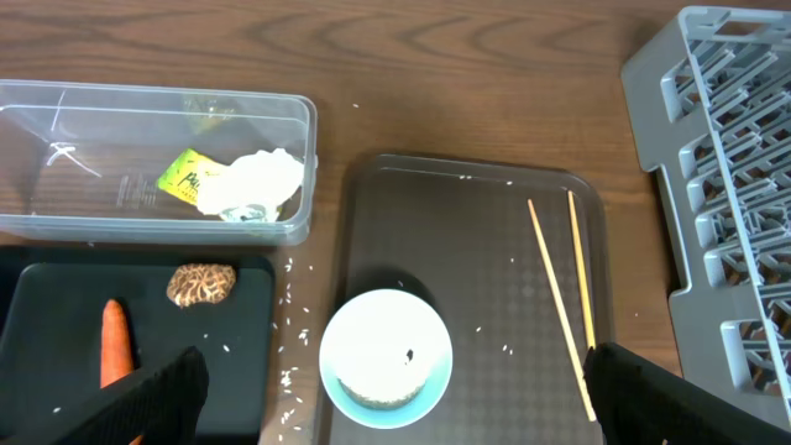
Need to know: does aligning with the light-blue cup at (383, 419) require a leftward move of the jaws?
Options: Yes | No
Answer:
Yes
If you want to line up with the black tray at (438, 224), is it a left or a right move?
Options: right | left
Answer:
right
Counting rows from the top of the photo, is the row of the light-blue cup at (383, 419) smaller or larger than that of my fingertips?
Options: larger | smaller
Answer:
larger
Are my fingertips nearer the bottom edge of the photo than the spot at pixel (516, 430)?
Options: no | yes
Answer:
no
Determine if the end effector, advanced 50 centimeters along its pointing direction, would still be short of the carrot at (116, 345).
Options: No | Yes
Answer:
No
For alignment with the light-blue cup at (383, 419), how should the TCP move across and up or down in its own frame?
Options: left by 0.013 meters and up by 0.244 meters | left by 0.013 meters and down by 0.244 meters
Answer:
left by 0.013 meters and down by 0.244 meters
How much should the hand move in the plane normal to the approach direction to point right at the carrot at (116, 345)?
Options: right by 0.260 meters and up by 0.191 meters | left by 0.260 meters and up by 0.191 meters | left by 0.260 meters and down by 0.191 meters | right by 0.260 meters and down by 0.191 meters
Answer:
left by 0.260 meters and down by 0.191 meters
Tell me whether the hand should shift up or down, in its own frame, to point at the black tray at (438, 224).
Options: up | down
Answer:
down
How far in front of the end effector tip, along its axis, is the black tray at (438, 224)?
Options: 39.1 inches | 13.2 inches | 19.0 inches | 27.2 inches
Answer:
13.2 inches
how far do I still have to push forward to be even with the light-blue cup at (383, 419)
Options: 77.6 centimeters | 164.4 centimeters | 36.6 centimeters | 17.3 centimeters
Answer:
17.3 centimeters
